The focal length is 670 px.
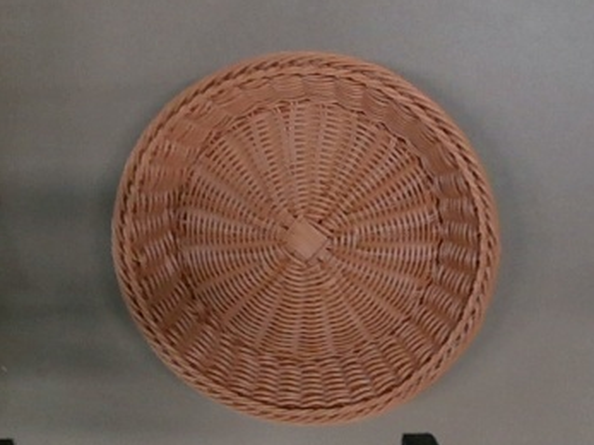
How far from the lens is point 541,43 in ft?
1.669

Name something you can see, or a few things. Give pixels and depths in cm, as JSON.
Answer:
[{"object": "basket", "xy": [307, 238], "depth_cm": 54.8}]

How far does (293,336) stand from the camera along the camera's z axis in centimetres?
56.8

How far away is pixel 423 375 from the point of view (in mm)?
528

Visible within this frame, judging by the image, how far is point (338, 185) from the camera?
1.756ft

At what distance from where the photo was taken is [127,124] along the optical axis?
0.549 m

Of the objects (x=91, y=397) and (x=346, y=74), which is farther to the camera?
(x=91, y=397)

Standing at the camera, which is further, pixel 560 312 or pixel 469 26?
pixel 560 312

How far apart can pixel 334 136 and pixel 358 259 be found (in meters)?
0.104

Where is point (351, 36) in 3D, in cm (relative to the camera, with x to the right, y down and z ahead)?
(4.3, -14.5, 51.7)

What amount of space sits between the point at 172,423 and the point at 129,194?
0.776 feet

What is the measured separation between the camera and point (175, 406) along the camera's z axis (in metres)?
0.612

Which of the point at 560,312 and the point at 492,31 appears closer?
the point at 492,31

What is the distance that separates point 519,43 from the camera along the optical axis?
51.0 cm

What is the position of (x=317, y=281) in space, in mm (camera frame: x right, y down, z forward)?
(17, 49, 556)

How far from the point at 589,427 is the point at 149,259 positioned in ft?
1.346

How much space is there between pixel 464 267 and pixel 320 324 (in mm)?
131

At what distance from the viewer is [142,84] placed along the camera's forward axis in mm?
540
